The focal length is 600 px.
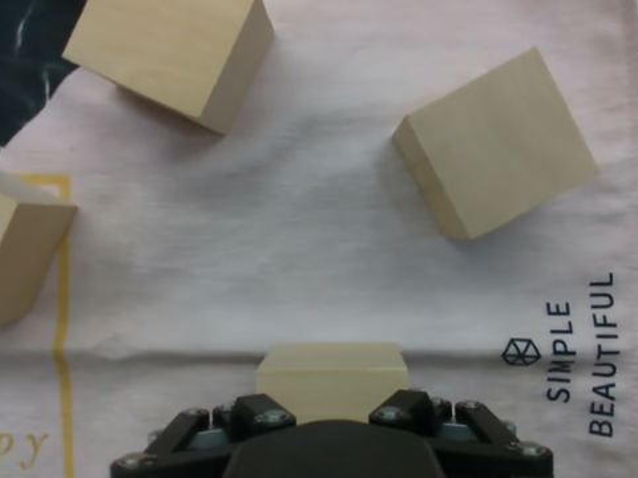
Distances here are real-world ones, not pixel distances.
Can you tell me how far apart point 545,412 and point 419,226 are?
11.3cm

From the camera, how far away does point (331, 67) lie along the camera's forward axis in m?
0.299

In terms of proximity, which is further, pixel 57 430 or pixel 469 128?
pixel 57 430

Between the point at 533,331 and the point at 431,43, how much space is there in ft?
0.499

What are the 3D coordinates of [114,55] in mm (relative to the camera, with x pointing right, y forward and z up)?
(-81, 244, 74)

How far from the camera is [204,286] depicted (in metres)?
0.304

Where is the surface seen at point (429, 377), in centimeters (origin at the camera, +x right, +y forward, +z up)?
(5.6, 30.2, -7.0)

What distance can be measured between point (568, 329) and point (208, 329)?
0.588 feet

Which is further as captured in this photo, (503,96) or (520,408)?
(520,408)

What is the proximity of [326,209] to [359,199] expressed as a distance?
1.7 cm

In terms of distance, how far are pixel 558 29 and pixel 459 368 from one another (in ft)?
0.575

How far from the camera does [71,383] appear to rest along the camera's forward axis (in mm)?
308

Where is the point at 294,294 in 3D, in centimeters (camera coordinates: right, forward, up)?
(-1.2, 30.3, -2.8)

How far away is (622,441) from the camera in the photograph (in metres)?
0.295

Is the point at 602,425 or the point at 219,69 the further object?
the point at 602,425

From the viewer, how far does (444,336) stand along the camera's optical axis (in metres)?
0.299

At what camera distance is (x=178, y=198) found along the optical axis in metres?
0.303

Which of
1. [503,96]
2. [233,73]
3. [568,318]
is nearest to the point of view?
[503,96]

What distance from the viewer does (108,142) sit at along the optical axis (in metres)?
0.303

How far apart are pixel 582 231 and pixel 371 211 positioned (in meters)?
0.106

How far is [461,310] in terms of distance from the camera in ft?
0.979

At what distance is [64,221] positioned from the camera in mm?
298

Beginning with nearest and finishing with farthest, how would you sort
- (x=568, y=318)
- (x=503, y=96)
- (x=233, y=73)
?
(x=503, y=96) → (x=233, y=73) → (x=568, y=318)
